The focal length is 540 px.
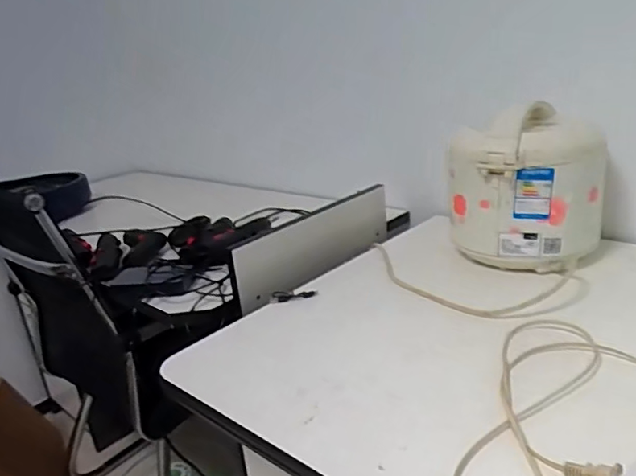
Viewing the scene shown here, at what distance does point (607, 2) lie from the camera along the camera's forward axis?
1.749 m

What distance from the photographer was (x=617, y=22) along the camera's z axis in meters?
1.765

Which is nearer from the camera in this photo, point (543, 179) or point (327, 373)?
point (327, 373)

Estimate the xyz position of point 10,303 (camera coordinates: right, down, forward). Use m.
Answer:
(-1.055, 0.225, 1.841)

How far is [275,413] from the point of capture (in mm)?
566

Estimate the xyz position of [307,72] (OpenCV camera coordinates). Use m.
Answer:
(-0.038, -0.613, 2.020)

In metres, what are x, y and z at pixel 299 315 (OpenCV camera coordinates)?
(-0.025, 0.108, 0.755)

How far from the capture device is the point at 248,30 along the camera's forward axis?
77.37 inches

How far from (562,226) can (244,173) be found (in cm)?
139.0

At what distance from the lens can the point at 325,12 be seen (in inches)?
76.82

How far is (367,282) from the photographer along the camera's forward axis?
2.736ft

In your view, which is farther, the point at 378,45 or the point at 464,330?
the point at 378,45

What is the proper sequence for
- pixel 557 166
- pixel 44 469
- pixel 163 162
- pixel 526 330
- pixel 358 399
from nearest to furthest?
pixel 358 399
pixel 526 330
pixel 557 166
pixel 44 469
pixel 163 162

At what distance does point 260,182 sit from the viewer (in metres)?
2.040

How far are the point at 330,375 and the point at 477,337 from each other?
188 mm

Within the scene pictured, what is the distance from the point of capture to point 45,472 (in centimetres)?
130.8

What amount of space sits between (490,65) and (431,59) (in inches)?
8.31

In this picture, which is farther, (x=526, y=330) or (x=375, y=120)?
(x=375, y=120)

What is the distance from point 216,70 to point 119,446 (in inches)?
49.87

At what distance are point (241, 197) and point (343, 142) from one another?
1.544 ft

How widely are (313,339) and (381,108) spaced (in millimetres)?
1545

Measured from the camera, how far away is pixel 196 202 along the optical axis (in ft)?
5.967

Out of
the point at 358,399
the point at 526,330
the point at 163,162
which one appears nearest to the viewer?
the point at 358,399
